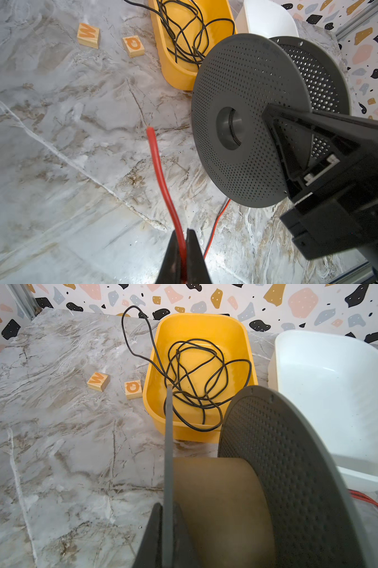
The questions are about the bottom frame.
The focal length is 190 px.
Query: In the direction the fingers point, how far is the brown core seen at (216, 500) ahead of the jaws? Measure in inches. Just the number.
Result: 0.7
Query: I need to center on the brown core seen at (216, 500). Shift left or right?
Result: right
